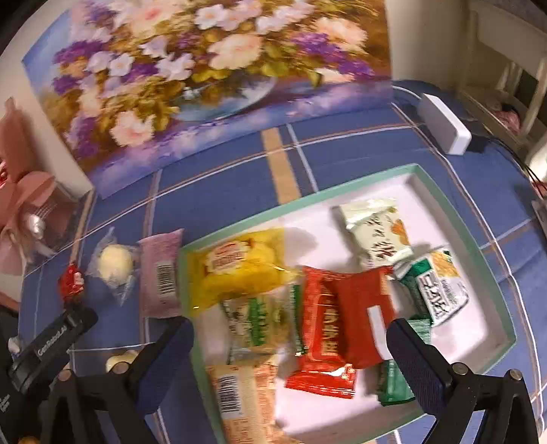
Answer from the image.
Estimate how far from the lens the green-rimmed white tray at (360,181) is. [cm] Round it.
23 cm.
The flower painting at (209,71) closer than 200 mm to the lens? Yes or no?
No.
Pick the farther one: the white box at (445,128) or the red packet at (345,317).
The white box.
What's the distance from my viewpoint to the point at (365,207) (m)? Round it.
0.23 m.
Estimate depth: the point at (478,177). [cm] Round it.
23 cm.
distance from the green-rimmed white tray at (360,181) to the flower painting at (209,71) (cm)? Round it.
26 cm.
